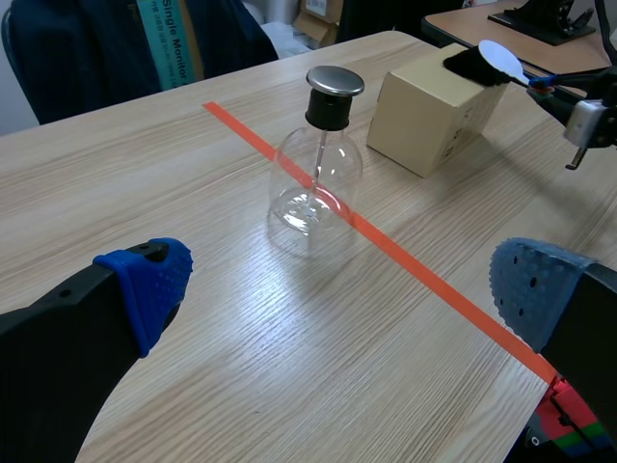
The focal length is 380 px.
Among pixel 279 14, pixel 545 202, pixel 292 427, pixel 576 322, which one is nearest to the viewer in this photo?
pixel 576 322

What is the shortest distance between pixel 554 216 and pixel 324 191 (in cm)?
31.0

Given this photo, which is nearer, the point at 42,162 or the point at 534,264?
the point at 534,264

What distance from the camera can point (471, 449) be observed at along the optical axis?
0.279 m

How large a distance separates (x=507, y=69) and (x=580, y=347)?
49.8 centimetres

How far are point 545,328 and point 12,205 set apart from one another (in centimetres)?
46.1

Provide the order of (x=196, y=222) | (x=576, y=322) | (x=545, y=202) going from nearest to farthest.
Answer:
(x=576, y=322), (x=196, y=222), (x=545, y=202)

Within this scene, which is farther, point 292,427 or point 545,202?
point 545,202

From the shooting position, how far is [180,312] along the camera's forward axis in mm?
324

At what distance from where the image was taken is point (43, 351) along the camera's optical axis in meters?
0.064

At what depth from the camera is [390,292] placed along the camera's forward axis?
0.364 meters

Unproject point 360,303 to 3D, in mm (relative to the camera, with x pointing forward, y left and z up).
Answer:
(352, -44, -59)

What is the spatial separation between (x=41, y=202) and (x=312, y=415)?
0.341 metres

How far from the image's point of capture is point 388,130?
1.587 ft

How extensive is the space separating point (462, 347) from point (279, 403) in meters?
0.167

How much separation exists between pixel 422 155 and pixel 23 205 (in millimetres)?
443

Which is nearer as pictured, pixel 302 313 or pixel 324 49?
pixel 302 313

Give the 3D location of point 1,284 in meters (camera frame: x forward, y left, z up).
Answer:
(0.321, 0.266, -0.038)

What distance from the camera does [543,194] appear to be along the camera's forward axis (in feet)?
1.630

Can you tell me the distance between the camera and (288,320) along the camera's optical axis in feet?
1.088

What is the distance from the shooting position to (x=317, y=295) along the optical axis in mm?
352

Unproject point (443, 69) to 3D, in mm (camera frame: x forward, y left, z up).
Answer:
(468, -164, 212)

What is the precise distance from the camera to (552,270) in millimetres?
84
